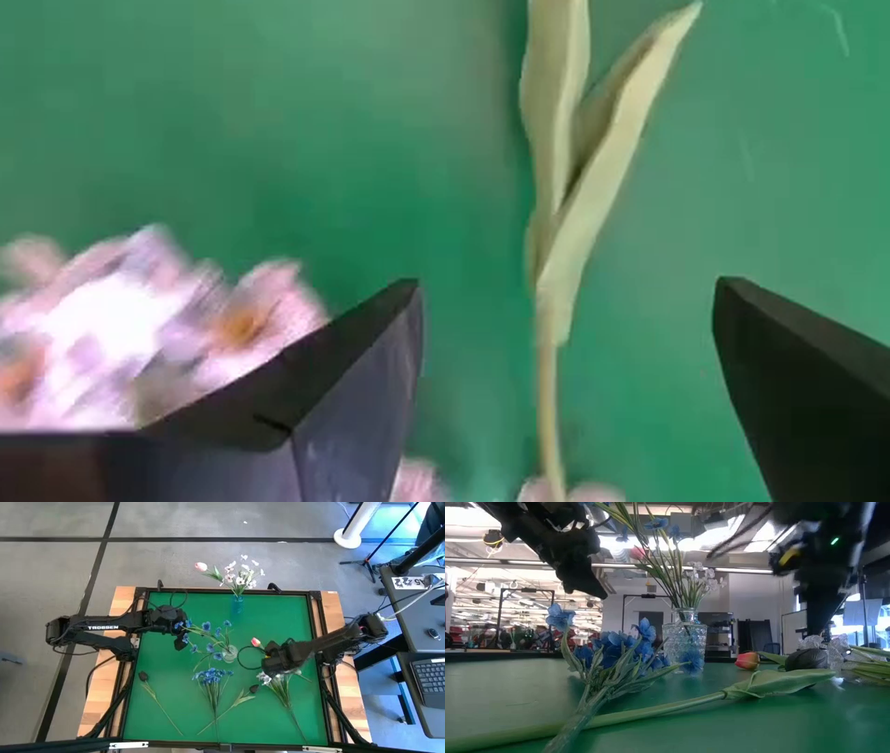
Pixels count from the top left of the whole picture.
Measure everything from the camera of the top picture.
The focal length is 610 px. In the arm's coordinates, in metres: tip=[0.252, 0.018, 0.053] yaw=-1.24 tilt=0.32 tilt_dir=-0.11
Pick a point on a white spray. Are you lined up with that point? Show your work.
White spray: pixel (131, 318)
Where the gripper would land: (533, 261)
Offset right in the image ≈ -0.099 m
Offset up in the image ≈ -0.012 m
Image right, in the arm's axes = (cos(yaw), sin(yaw)) = (cos(-1.24), sin(-1.24)) = (0.325, -0.946)
Image up, in the arm's axes = (-sin(yaw), cos(yaw)) = (0.946, 0.325)
Move = offset right × image right + offset up × image up = -0.099 × (0.325, -0.946) + (-0.012) × (0.946, 0.325) = (-0.044, 0.090) m
Target = tip + move = (0.252, 0.018) + (-0.044, 0.090) = (0.208, 0.108) m
Length of the move = √((-0.044)² + 0.090²) = 0.100 m
Lined up (within 0.02 m)? 0.100 ≥ 0.02, so no
